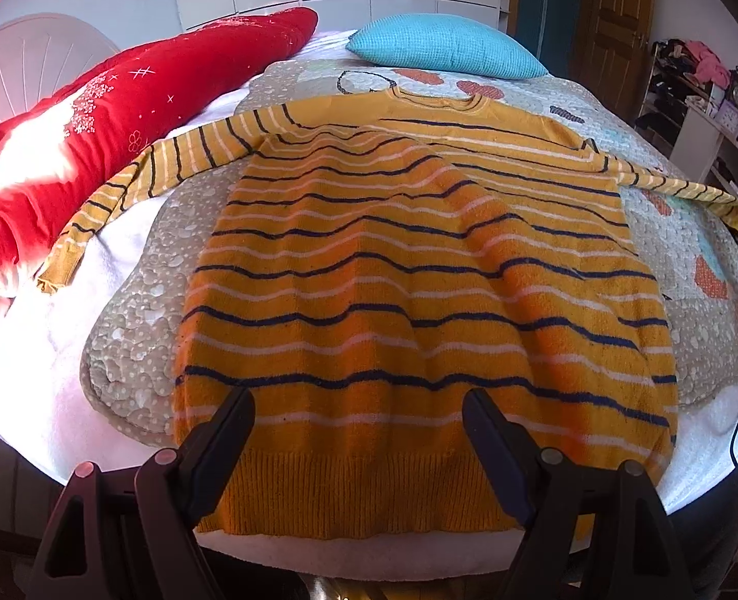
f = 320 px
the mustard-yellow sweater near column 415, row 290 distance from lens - 190 millimetres
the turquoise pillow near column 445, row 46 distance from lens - 470 millimetres
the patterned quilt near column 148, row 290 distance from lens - 202 millimetres
